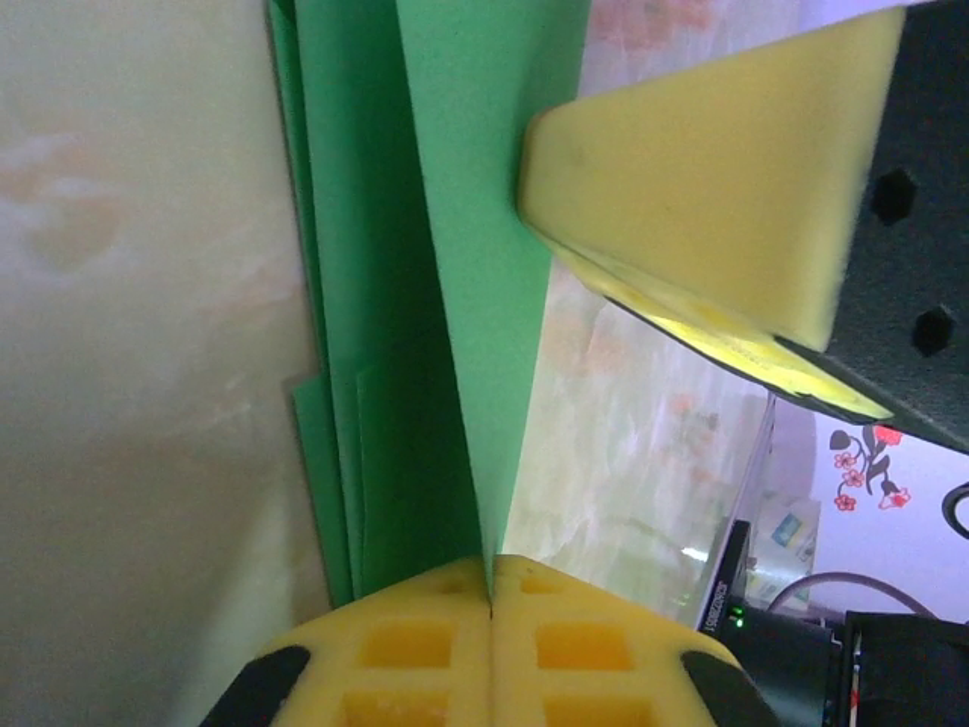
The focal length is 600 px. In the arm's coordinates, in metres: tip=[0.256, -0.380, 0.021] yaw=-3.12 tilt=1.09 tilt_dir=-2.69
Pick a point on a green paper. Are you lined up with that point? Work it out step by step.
Green paper: at (495, 61)
Where the gripper would land if lowered straight down: (473, 544)
Offset right in the picture ~ -0.013 m (measured in the arm's xy plane; from this camera angle, the point appears right of the landing spot)
Offset up in the picture ~ 0.068 m
Picture right, in the arm's axes = (cos(yaw), sin(yaw)) = (cos(-3.12), sin(-3.12)) = (-1.000, -0.022)
Picture up, in the arm's axes = (-sin(yaw), cos(yaw)) = (0.022, -1.000)
Move = offset right * picture right + offset up * picture up = -0.013 * (-1.000, -0.022) + 0.068 * (0.022, -1.000) = (0.014, -0.068) m
New position = tip + move = (0.256, -0.380) + (0.014, -0.068) = (0.270, -0.448) m
Length of the move = sqrt(0.014**2 + (-0.068)**2) = 0.069 m
Lined up (within 0.02 m)? 0.069 >= 0.02, so no
